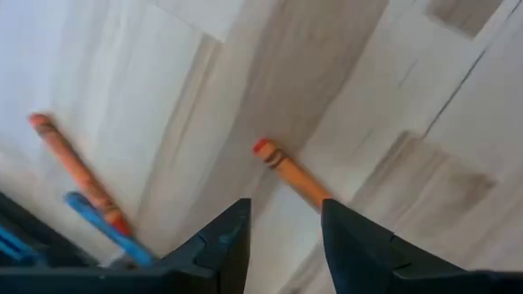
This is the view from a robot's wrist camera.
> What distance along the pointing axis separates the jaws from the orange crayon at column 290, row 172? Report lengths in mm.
36mm
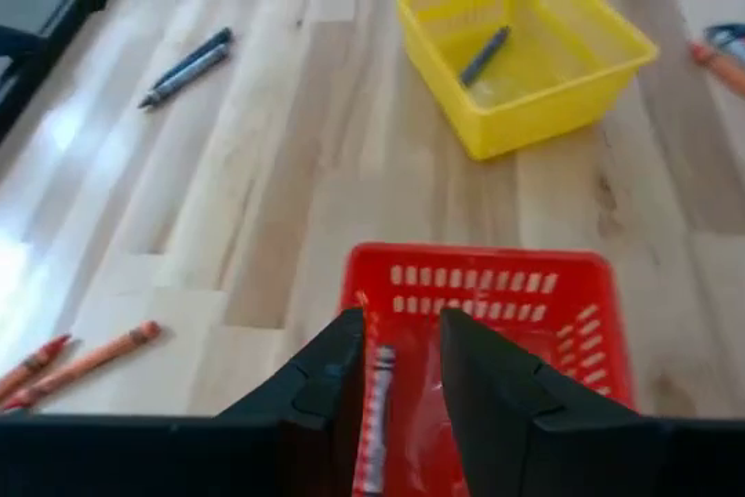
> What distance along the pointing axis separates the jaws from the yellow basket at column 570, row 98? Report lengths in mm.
174mm
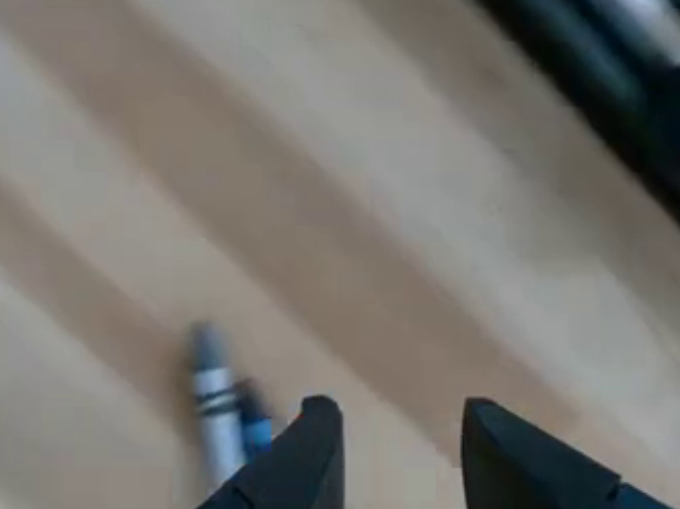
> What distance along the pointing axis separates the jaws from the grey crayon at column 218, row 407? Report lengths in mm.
56mm
